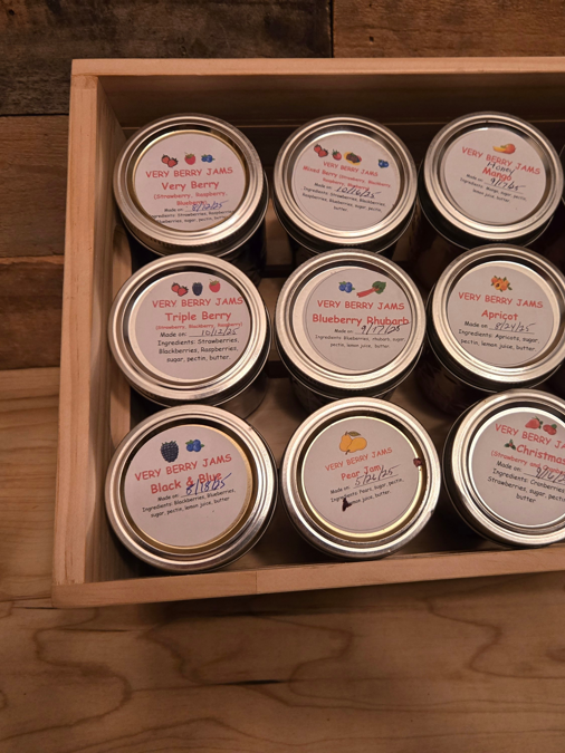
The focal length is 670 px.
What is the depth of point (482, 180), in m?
0.331
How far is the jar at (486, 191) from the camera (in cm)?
37.6
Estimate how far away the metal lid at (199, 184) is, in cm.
32.5
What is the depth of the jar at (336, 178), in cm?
37.0
